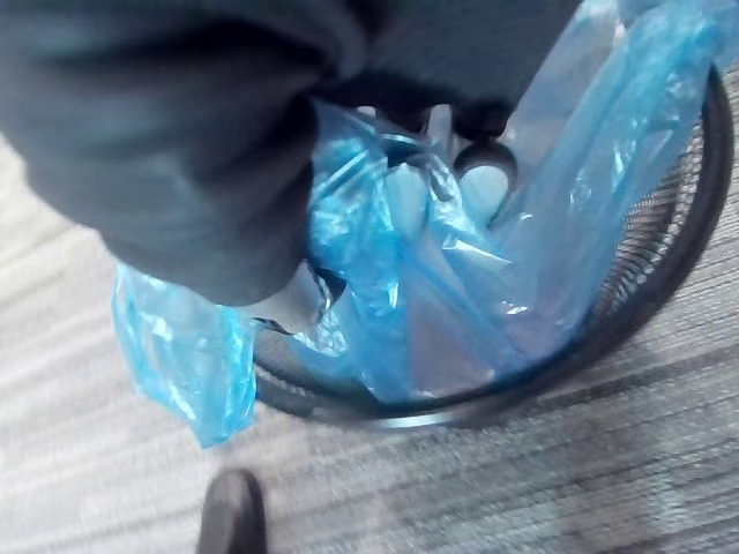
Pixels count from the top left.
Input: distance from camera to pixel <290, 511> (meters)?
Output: 0.452m.
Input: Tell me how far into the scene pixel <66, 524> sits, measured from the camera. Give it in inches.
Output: 21.2in.
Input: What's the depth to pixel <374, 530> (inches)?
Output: 16.7in.
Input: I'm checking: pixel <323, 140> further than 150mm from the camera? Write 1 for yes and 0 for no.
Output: 0
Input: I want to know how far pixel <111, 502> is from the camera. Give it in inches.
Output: 20.7in.
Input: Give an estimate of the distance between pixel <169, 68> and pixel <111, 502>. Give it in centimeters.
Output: 69.6cm.
